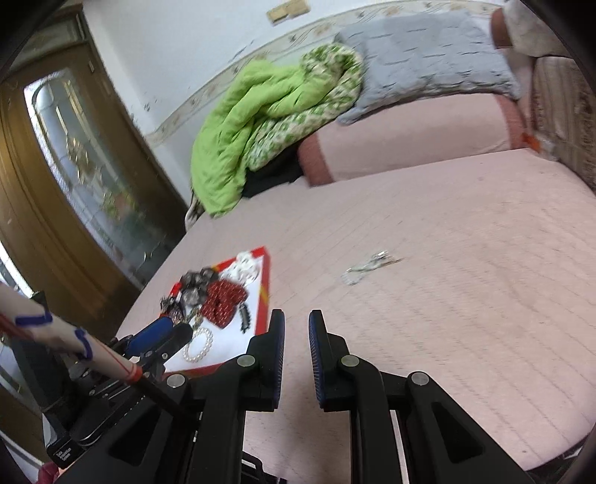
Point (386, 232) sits 39.4 centimeters from the camera.
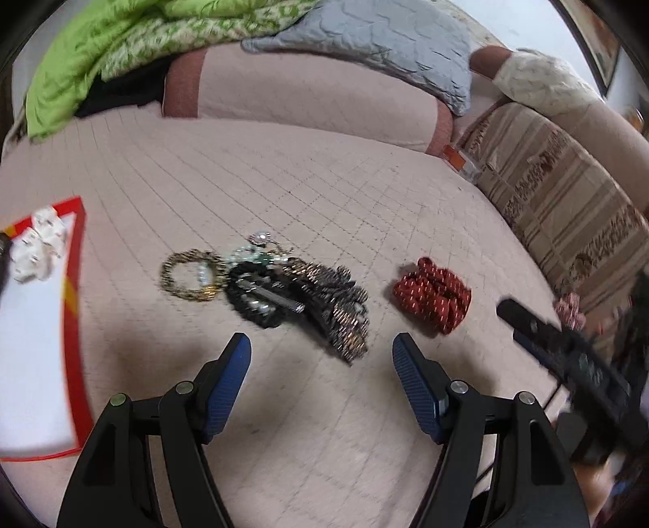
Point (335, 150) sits 43.7 centimeters from the camera.
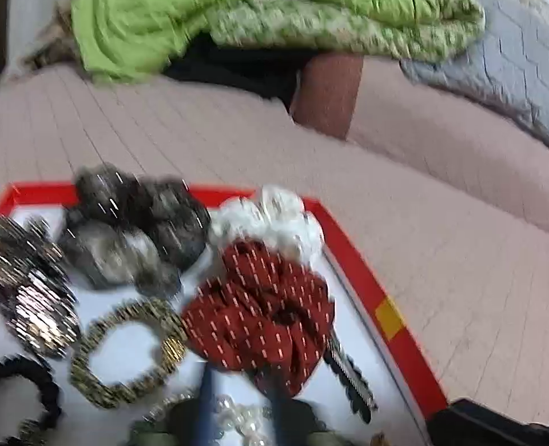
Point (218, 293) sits 18.3 centimeters from the camera.
